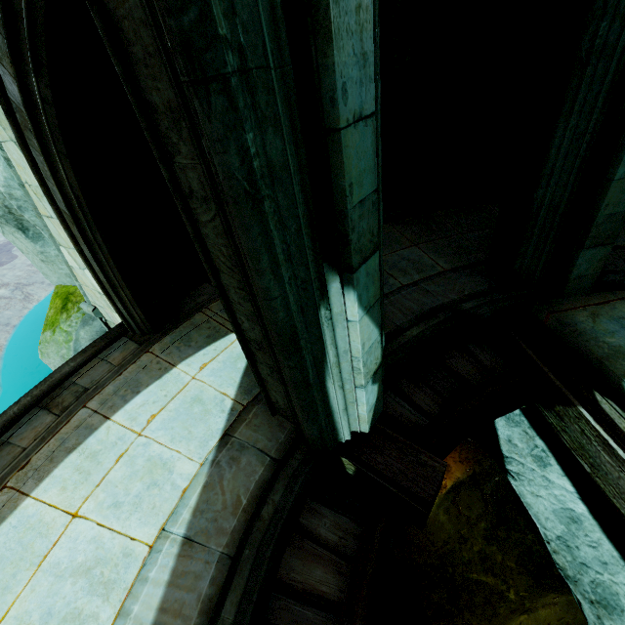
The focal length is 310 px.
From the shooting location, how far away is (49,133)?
8.59ft

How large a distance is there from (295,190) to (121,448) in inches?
135

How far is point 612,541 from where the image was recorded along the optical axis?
353 cm

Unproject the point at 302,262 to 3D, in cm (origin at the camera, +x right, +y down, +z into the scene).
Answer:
(-6, -29, 179)

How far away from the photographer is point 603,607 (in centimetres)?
333

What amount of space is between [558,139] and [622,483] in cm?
332

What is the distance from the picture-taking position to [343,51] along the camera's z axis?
1.28 m

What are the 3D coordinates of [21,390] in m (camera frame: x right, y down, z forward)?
(-25.45, 6.80, 27.38)

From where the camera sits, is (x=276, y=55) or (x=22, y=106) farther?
(x=22, y=106)

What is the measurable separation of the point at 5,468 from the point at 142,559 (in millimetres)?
2185

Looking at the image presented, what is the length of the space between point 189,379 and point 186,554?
1.91m

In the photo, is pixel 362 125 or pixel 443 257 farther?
pixel 443 257

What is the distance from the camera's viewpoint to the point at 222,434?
3336mm

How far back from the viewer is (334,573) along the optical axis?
108 inches

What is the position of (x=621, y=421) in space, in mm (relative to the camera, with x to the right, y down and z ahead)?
(2985, 1051, 3018)

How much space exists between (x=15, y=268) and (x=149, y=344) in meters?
51.8

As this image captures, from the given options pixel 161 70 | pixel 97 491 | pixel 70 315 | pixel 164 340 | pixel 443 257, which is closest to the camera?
pixel 161 70

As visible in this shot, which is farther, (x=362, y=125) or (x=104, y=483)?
(x=104, y=483)

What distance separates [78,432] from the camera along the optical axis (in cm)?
366

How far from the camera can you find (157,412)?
369cm

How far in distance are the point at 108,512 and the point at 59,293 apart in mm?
5314

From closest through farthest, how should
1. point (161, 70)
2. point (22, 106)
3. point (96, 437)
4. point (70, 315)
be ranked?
point (161, 70)
point (22, 106)
point (96, 437)
point (70, 315)

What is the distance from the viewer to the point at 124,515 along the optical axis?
2.87m
